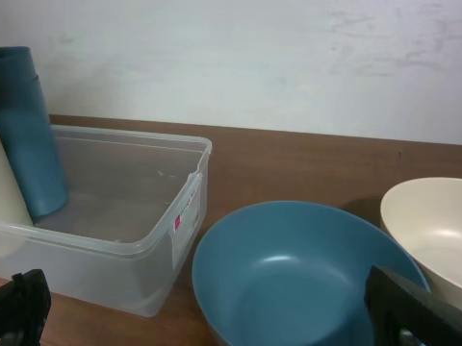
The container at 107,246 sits 5.8 inches from the gripper's fingertips.
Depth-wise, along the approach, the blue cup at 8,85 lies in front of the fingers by 9.8 inches.
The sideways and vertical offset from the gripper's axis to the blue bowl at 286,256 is 3.4 inches to the right and 5.3 inches down.
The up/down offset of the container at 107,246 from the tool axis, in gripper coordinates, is 2.8 inches down.
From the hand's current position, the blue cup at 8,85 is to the left.
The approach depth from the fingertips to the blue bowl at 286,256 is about 7.0 inches.
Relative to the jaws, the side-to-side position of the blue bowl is 3.4 inches to the right.
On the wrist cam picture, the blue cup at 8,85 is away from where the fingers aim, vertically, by 0.8 inches up.
